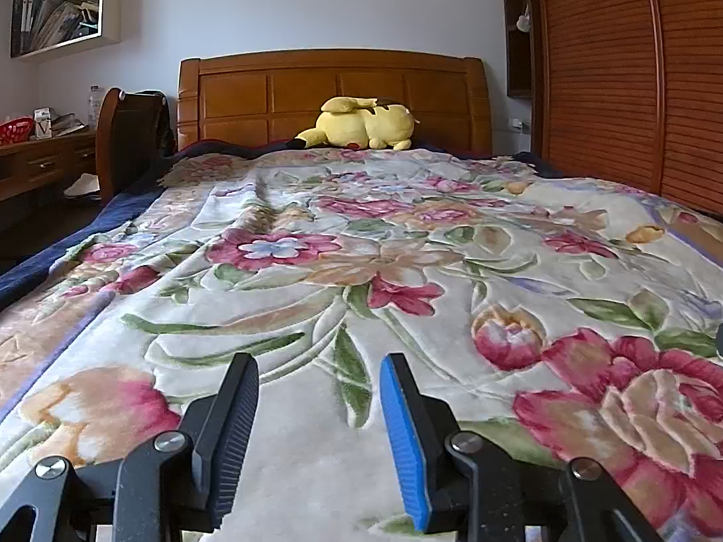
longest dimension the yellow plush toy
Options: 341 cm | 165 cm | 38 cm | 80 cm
38 cm
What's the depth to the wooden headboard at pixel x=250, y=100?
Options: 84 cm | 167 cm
167 cm
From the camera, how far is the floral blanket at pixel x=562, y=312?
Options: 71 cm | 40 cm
40 cm
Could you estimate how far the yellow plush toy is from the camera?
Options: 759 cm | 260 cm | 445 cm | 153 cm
153 cm
